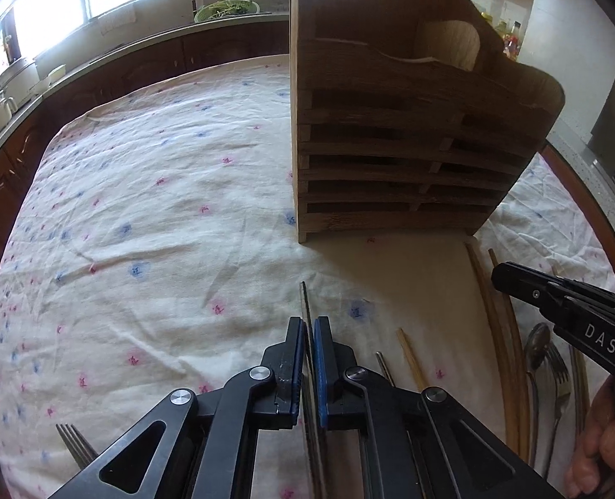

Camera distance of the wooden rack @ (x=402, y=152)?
Looks like 10.8 centimeters.
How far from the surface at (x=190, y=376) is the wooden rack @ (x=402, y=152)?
roughly 15.0 centimeters
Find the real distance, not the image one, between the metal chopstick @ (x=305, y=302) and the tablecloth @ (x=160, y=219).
Roughly 11.9 centimeters in a straight line.
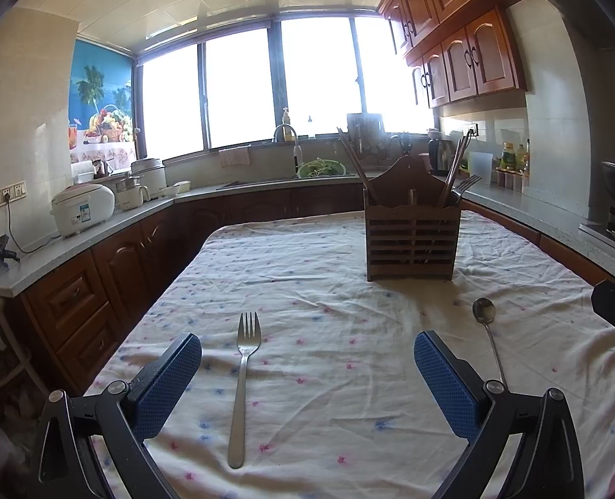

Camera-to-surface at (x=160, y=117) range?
Somewhere near 183.9 centimeters.
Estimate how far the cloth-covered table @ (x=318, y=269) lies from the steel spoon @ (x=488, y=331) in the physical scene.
It's about 28.4 centimeters.
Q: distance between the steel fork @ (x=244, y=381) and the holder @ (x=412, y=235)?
roughly 29.0 centimeters
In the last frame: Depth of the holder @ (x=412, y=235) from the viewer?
35.1 centimeters or so.
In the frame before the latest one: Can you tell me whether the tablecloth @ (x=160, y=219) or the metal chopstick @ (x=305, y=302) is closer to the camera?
That would be the metal chopstick.
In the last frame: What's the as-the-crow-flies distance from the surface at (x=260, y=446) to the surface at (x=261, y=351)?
It's about 11.6 centimeters.
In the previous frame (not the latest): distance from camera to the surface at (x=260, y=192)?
Estimated at 18.0 centimeters.
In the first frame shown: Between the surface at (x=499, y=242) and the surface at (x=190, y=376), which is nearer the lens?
Closer: the surface at (x=190, y=376)
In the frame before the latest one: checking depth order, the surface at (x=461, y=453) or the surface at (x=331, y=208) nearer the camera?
The surface at (x=461, y=453) is the nearer one.
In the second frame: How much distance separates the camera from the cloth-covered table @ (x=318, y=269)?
It's 43.6 centimeters away.
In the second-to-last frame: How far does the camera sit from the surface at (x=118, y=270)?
Roughly 13.8 centimeters.
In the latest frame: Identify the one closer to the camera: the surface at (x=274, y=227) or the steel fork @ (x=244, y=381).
Closer: the steel fork @ (x=244, y=381)
